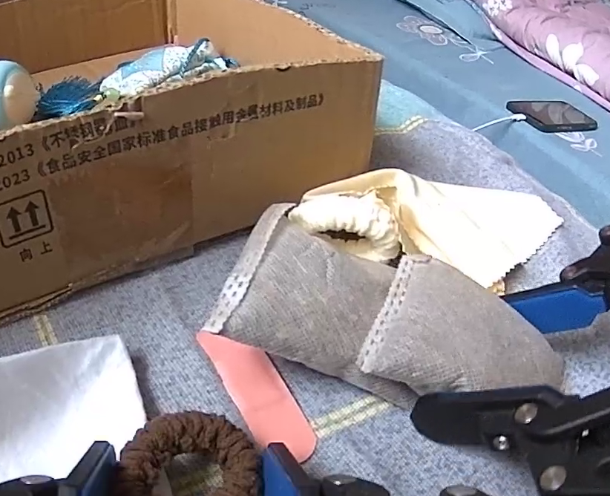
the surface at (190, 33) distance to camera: 0.40 m
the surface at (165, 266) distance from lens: 0.23 m
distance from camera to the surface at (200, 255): 0.24 m
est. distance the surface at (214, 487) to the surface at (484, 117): 0.71 m
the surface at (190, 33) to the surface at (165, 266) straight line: 0.24 m
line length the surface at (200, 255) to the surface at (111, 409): 0.09 m
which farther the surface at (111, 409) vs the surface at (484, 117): the surface at (484, 117)
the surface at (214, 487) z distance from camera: 0.15 m
